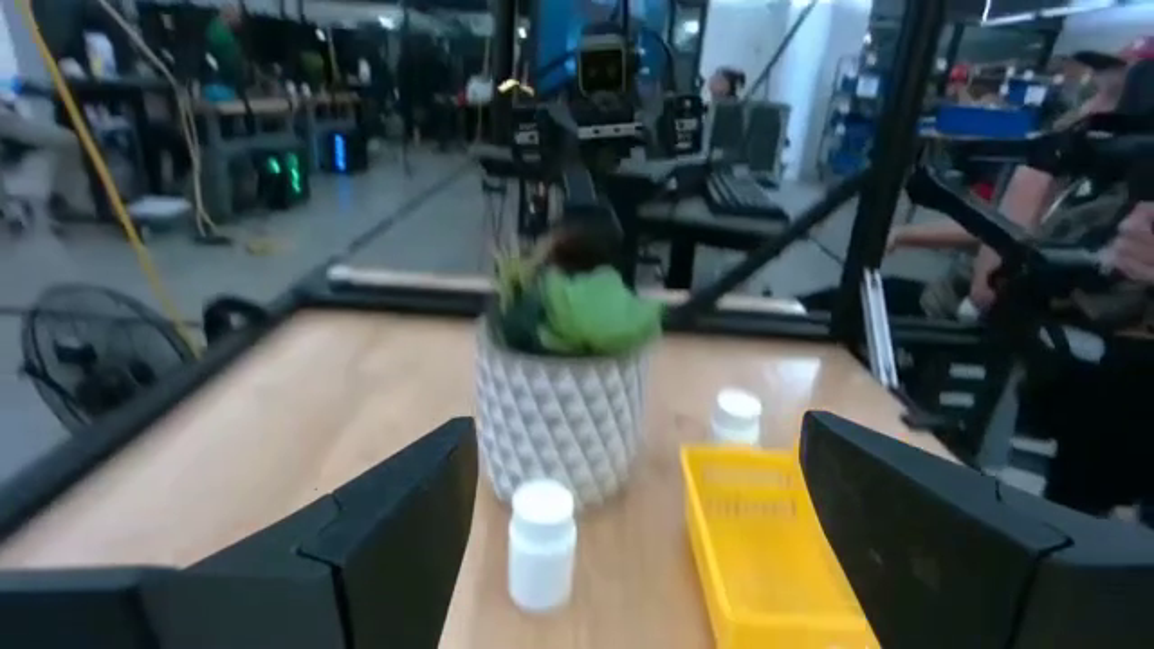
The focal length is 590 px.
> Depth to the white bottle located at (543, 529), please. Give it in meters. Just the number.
0.331
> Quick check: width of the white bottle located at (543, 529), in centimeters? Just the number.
3.8
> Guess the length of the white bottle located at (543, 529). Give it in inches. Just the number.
3.2
